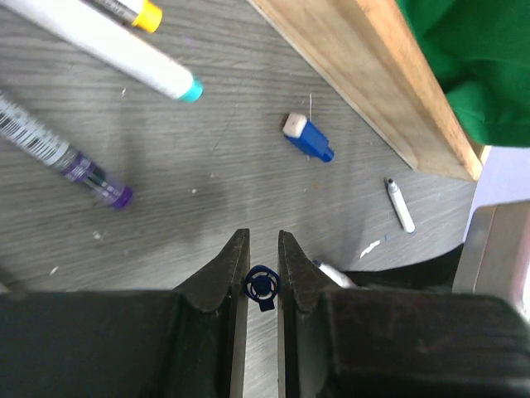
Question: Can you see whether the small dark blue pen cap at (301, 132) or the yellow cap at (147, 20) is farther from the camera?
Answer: small dark blue pen cap

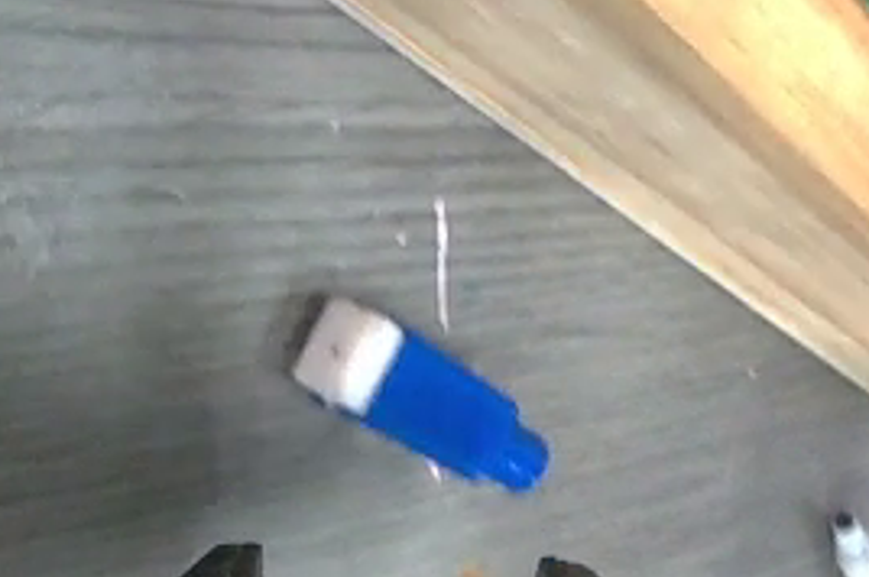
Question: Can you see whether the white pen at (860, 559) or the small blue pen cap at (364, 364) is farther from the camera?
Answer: white pen

